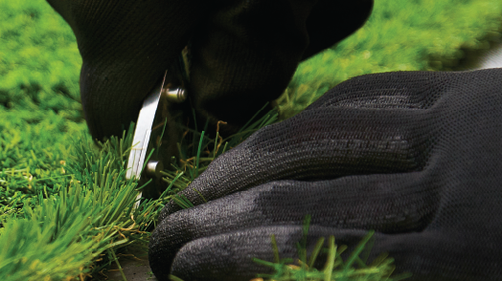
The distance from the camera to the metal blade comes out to 51cm.
